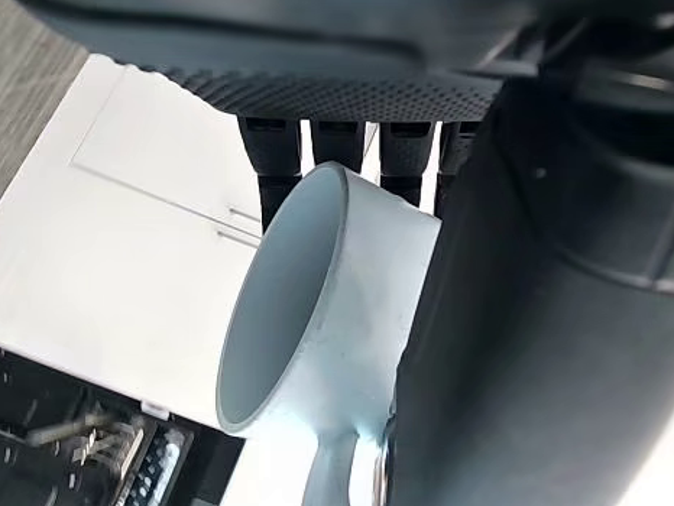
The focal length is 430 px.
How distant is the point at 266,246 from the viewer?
154 mm

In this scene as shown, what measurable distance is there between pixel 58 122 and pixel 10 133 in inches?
4.12

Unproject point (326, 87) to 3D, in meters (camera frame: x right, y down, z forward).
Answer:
(-0.002, -0.031, 0.079)

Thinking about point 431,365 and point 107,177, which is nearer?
point 431,365

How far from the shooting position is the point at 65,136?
110.0 centimetres

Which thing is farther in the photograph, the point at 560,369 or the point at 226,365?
the point at 226,365

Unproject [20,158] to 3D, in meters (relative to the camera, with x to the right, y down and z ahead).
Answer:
(-0.756, -0.229, 1.090)

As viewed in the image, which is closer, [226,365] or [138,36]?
[138,36]

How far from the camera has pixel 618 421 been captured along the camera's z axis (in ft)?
0.161

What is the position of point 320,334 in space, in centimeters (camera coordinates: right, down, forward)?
(-0.3, 1.7, 9.2)

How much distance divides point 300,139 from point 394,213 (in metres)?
0.051

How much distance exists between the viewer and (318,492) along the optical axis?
0.095 metres

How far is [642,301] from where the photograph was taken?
42 mm

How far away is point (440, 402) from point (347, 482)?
46mm

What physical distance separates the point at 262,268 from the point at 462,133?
84 mm

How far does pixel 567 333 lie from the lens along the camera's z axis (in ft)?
0.151

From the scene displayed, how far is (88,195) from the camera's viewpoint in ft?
3.545

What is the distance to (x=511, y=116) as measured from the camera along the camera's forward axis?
0.157ft

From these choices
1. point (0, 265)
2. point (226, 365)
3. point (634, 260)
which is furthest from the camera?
point (0, 265)

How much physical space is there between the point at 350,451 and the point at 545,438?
5.4 cm

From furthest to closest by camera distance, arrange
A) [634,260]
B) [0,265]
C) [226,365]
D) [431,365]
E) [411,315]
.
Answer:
[0,265]
[226,365]
[411,315]
[431,365]
[634,260]

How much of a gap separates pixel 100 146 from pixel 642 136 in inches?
48.88

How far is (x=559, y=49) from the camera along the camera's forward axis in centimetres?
4.5
